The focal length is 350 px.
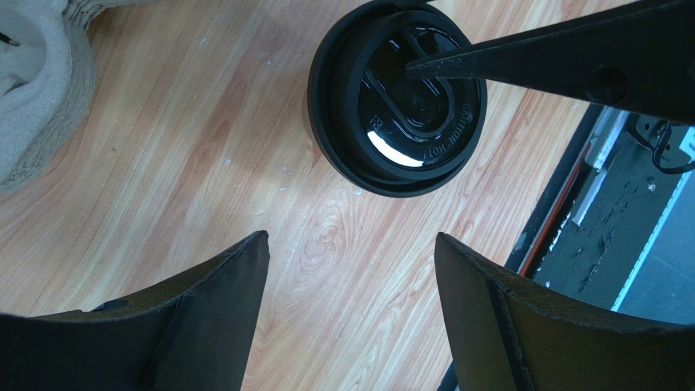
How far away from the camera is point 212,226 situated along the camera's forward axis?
0.769 feet

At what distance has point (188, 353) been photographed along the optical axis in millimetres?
77

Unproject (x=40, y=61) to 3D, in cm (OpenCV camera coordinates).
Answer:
(-15.3, -6.8, 17.2)

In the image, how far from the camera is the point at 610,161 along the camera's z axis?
0.340 m

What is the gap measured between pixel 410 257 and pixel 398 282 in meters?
0.023

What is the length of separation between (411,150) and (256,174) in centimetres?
12.3

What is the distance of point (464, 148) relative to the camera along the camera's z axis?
6.48 inches

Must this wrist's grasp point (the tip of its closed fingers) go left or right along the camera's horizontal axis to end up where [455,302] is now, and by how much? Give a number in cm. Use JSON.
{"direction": "right", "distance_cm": 3.5}

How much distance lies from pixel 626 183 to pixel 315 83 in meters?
0.355

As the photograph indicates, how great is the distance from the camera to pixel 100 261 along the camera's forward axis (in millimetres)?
217

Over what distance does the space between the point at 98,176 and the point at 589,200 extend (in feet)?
1.329

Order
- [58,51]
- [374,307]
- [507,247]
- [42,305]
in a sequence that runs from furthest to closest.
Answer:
[507,247], [374,307], [42,305], [58,51]

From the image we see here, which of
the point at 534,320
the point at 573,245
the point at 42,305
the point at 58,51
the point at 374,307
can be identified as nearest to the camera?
the point at 534,320

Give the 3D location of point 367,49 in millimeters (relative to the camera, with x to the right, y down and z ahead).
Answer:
(6, -58, 137)

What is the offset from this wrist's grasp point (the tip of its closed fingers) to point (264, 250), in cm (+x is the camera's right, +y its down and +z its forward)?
(-3.5, 0.2, -0.8)

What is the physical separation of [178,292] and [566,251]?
1.187 feet

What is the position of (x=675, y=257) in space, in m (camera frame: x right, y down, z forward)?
(0.364, 0.066, 0.393)

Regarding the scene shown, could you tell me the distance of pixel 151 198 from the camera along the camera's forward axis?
0.220 meters

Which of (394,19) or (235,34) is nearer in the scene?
(394,19)

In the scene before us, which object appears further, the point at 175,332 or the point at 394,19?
the point at 394,19

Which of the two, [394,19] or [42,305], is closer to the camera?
[394,19]

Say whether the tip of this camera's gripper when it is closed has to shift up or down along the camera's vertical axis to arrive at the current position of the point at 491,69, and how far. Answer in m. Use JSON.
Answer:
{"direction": "up", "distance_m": 0.057}

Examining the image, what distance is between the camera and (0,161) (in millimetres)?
141

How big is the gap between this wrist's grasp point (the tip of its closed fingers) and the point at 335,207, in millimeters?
112

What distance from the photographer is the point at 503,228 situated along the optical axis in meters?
0.314

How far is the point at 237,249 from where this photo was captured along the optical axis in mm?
120

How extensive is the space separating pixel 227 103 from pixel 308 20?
0.076 meters
